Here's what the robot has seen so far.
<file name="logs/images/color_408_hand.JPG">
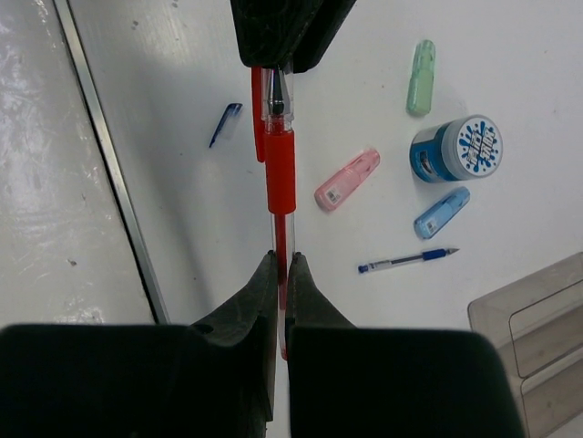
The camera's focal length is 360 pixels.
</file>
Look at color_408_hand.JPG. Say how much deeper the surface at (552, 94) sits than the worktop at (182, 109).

0.163 meters

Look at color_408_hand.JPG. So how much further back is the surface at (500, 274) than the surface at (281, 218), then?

0.331 meters

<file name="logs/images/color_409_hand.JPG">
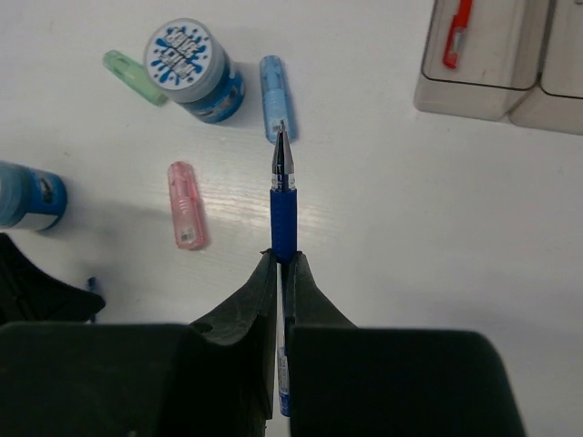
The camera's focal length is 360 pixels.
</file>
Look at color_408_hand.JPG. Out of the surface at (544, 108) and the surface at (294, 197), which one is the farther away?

the surface at (544, 108)

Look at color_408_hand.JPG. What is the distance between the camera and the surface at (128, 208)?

0.310 meters

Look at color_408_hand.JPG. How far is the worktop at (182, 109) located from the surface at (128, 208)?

0.100 meters

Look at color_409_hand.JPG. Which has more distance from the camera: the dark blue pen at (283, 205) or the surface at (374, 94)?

the surface at (374, 94)

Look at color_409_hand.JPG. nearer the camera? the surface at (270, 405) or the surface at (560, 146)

the surface at (270, 405)

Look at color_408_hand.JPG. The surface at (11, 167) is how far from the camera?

0.279 meters

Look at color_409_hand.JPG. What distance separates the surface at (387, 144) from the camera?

0.315 meters

